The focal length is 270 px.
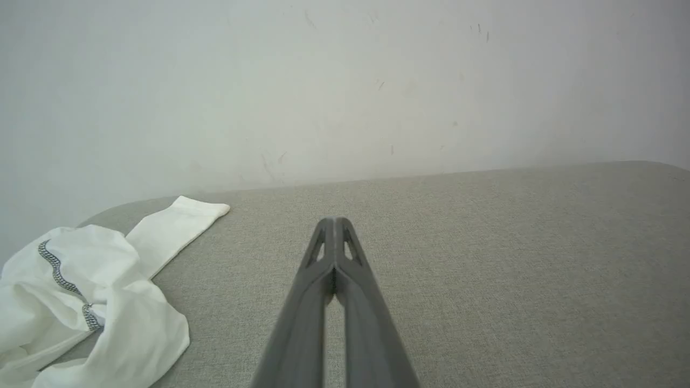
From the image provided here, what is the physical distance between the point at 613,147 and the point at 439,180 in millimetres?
518

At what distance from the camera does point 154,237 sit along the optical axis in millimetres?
330

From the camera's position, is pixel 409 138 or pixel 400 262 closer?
pixel 400 262

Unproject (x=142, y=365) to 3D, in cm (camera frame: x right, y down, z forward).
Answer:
(-14.1, 12.4, 18.2)

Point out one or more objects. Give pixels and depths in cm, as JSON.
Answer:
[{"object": "garment", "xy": [92, 297], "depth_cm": 23.4}]

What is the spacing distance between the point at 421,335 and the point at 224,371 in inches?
6.02

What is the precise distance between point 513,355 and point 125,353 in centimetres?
27.6

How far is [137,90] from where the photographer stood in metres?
0.458

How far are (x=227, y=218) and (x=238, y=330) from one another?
0.176 meters

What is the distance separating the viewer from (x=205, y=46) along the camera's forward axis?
0.429m

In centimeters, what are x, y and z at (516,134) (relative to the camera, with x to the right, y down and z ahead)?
(37.0, -11.6, 56.1)

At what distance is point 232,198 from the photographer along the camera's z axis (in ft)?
1.371

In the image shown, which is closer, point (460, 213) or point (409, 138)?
point (460, 213)

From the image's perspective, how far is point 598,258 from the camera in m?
0.264

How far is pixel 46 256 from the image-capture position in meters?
0.238

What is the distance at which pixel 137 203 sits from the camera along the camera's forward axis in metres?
0.449

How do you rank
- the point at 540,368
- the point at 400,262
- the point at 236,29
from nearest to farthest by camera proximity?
the point at 540,368, the point at 400,262, the point at 236,29

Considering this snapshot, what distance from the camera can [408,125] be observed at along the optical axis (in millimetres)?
533
